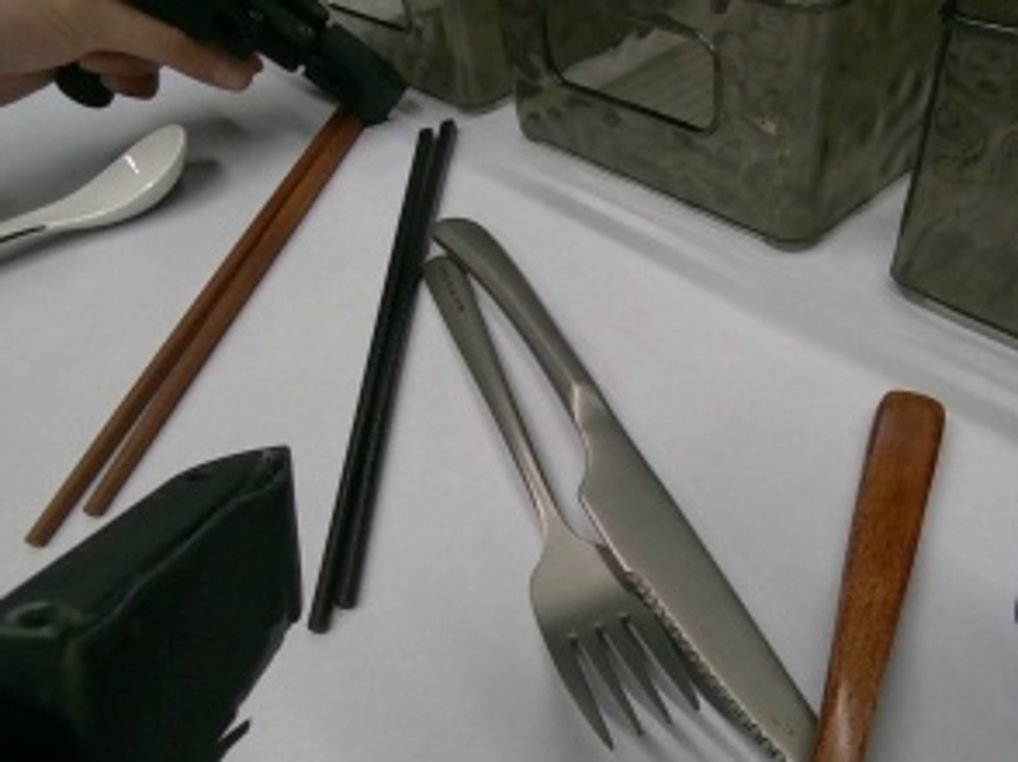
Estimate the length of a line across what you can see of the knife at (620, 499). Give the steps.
True size ≈ 2.0 cm
Endpoints: (593, 517), (657, 475)
Size in the image = √((657 − 593)² + (517 − 475)²) = 77 px
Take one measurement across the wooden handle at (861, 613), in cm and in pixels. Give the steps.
True size ≈ 1.1 cm
Endpoints: (840, 609), (894, 620)
Size in the image = √((894 − 840)² + (620 − 609)²) = 55 px
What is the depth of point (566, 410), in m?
0.209
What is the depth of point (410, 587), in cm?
18.0
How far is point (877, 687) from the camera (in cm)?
14.1
